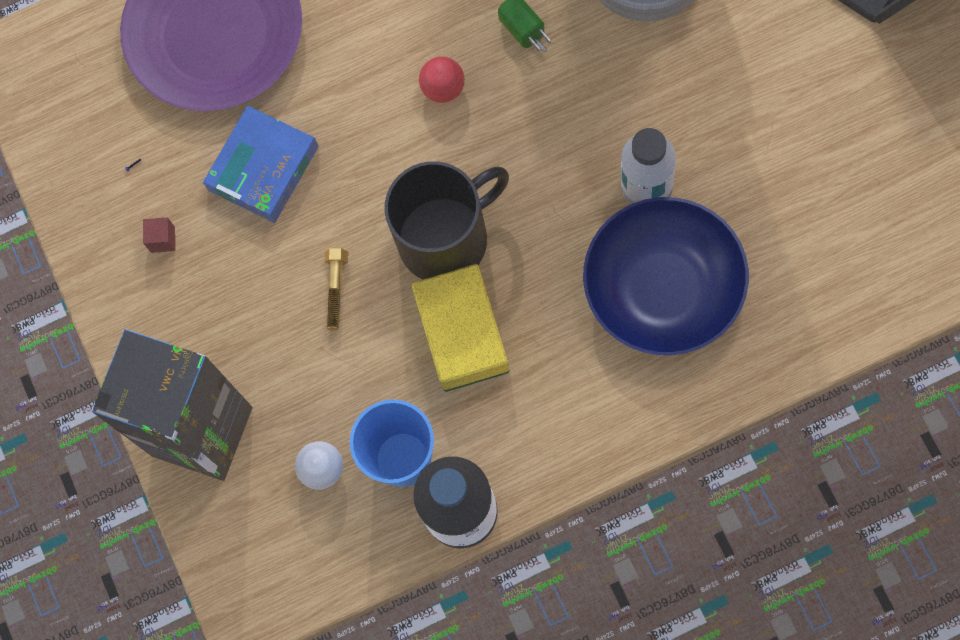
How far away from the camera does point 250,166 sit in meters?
1.670

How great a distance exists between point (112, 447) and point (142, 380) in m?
1.125

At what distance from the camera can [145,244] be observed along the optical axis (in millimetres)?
1657

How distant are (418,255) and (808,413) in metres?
1.047

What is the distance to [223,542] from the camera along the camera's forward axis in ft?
5.269

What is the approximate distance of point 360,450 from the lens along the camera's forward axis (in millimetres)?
1555

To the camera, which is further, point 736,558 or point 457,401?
point 736,558

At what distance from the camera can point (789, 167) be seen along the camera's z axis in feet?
5.440

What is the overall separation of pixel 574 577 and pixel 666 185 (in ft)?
3.132

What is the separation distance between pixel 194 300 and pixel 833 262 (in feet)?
1.930

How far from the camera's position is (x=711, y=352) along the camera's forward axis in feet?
5.310

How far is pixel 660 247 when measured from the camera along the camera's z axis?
64.69 inches

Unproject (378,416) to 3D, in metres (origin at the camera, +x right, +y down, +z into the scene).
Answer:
(-0.088, 0.084, 1.562)

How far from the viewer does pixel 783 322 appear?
1621 mm

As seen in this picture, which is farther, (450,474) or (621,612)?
(621,612)

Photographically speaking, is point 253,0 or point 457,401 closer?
point 457,401

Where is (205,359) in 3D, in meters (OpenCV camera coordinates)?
(-0.222, 0.032, 1.450)
